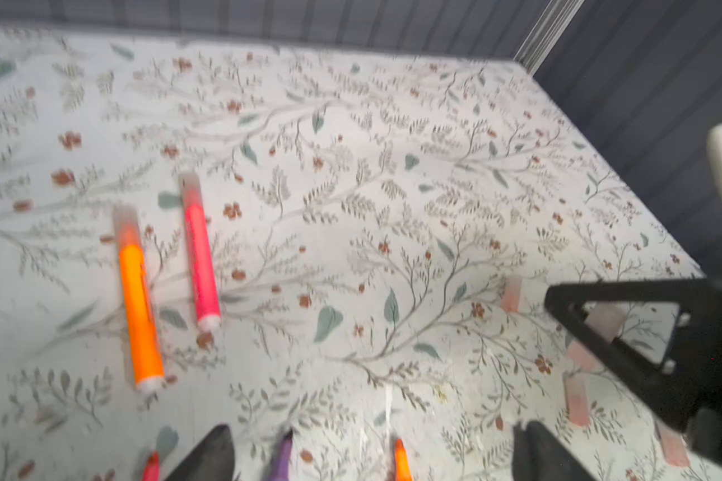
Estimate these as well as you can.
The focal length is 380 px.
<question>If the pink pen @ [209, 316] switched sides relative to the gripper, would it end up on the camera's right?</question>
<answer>yes</answer>
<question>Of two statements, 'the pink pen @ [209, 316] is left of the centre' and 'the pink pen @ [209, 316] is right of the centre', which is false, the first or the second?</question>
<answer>the second</answer>
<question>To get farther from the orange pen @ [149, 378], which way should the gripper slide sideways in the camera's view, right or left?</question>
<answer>right</answer>
